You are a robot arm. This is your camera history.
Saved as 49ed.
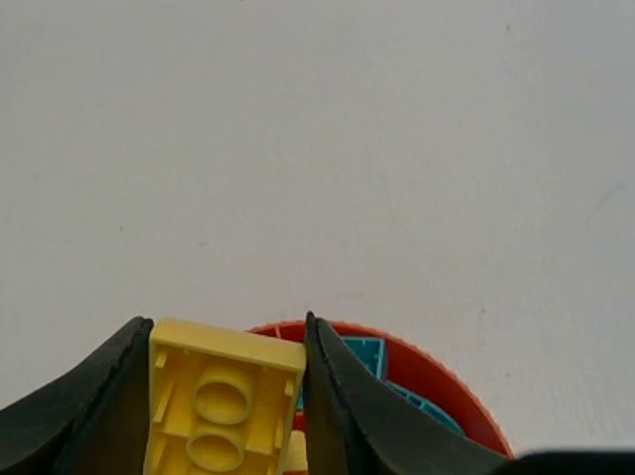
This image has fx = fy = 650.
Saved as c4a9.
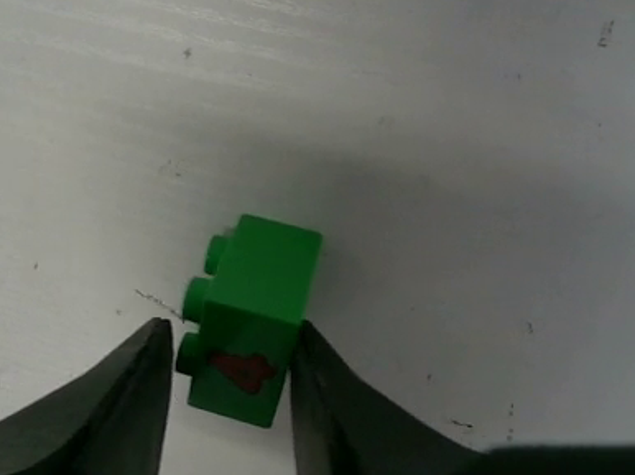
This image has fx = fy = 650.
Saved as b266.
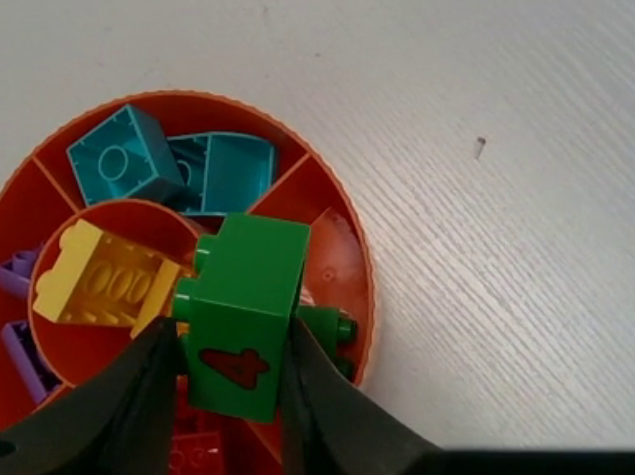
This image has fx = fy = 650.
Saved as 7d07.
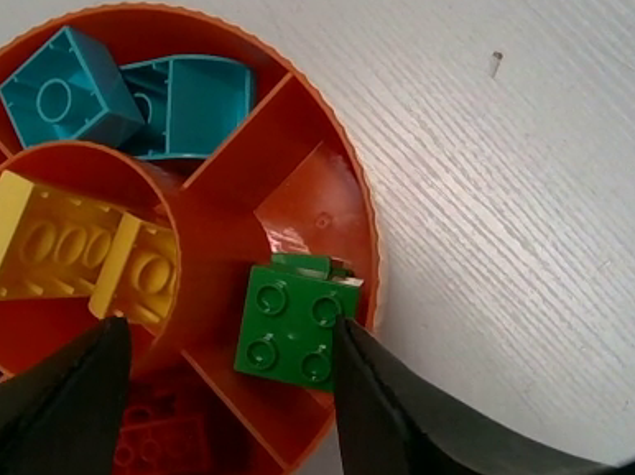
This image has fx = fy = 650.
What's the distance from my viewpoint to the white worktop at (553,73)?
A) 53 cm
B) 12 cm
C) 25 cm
C
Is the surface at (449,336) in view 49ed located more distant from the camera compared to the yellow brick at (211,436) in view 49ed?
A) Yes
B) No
A
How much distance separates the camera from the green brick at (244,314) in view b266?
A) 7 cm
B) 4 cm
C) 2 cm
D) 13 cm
D
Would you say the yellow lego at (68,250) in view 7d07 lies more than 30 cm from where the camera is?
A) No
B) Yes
A
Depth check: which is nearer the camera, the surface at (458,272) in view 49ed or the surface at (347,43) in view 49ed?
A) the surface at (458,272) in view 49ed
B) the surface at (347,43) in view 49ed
A
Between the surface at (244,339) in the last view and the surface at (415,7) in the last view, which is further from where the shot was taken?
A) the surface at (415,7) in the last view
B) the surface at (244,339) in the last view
A
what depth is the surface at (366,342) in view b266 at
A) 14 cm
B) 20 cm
B
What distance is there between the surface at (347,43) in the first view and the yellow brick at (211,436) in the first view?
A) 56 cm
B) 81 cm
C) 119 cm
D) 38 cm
D
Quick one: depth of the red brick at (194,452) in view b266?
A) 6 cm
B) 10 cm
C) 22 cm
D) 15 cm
C
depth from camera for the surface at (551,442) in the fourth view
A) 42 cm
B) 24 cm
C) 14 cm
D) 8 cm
B
